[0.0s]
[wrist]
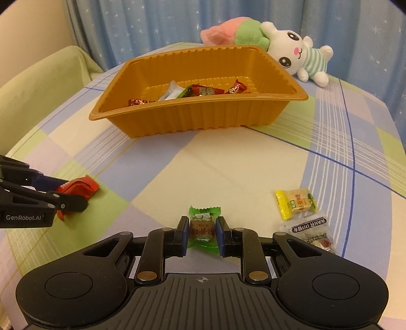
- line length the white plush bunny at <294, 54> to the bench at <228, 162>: 324 mm.
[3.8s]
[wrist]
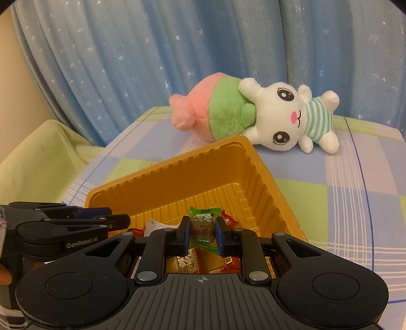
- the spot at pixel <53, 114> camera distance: 1037 mm.
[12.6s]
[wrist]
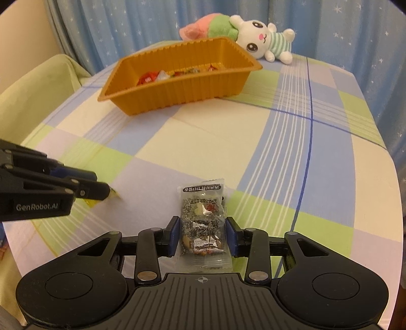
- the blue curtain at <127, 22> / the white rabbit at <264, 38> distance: 771 mm.
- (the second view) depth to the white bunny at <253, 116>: 311 mm.
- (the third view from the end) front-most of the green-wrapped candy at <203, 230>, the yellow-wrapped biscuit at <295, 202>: The green-wrapped candy.
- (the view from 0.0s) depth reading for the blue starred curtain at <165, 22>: 649 mm.
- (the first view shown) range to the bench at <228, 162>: 221 mm.
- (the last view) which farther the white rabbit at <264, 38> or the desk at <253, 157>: The white rabbit.
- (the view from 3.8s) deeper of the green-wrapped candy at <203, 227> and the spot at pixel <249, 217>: The spot at pixel <249, 217>.
